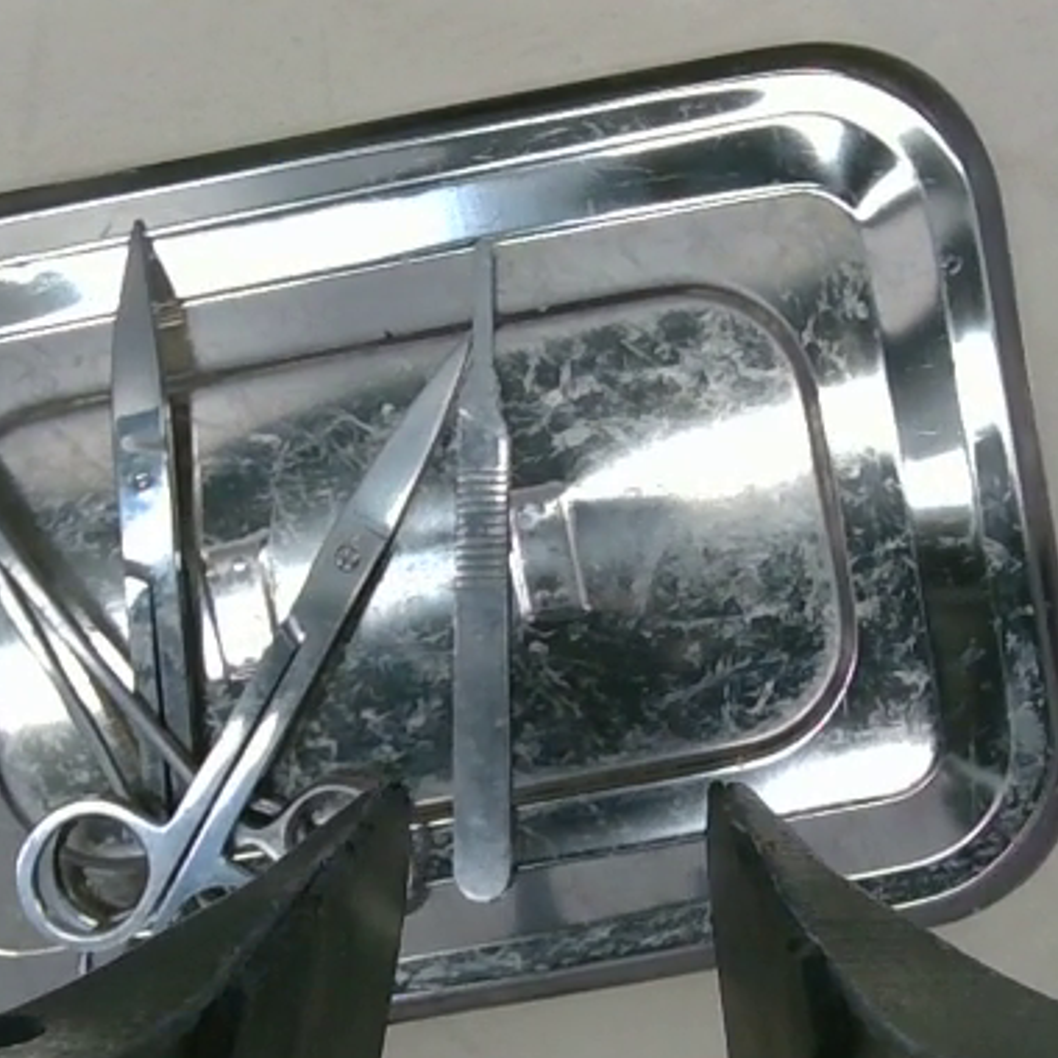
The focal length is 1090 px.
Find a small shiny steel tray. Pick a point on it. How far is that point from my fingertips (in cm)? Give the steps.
Where the fingertips would meet: at (559, 798), depth ~ 14.8 cm
Small shiny steel tray: at (783, 547), depth ~ 20.9 cm
Ahead = object depth - fingertip depth = 20.9 - 14.8 = 6.1 cm
Right of the fingertips ~ 4.0 cm
Down from the fingertips ~ -3.8 cm
Straight-line distance = sqrt(ahead**2 + right**2 + down**2) = sqrt(6.1**2 + 4.0**2 + (-3.8)**2) = 8.2 cm
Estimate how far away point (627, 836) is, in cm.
21.2
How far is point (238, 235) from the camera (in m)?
0.20
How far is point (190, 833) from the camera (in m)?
0.21
